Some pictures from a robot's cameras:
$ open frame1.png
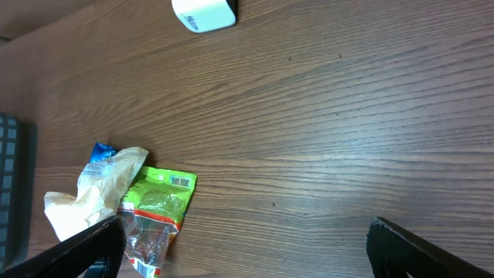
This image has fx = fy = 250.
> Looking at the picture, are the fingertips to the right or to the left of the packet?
right
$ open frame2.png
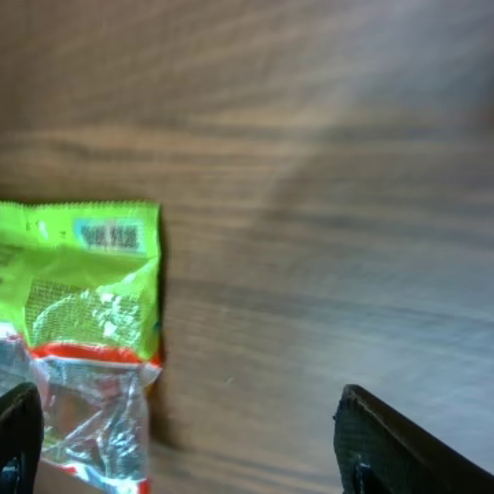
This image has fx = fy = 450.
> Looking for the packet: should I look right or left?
left
